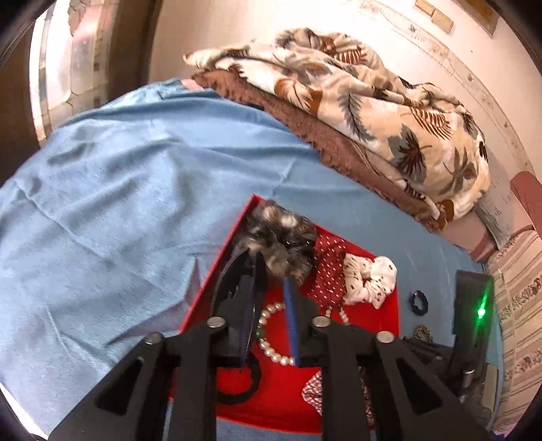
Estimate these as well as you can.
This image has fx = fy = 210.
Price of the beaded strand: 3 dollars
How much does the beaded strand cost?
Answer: The beaded strand costs 3 dollars.
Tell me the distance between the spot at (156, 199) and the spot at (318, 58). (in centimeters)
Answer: 59.7 cm
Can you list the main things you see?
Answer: Bed, blue sheet, leaf-print blanket, red box, small accessories
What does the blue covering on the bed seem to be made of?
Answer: It seems to be made of woven fabric.
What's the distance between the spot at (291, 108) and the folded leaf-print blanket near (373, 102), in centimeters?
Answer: 20.5 cm
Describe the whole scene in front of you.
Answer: I see a bed covered with a blue sheet, with a folded leaf-print blanket lying toward the back. An open red box holding bunched fabrics and a beaded strand sits on the bed, and a few small items lie to its right. Dark gripper parts show along the bottom of my view.
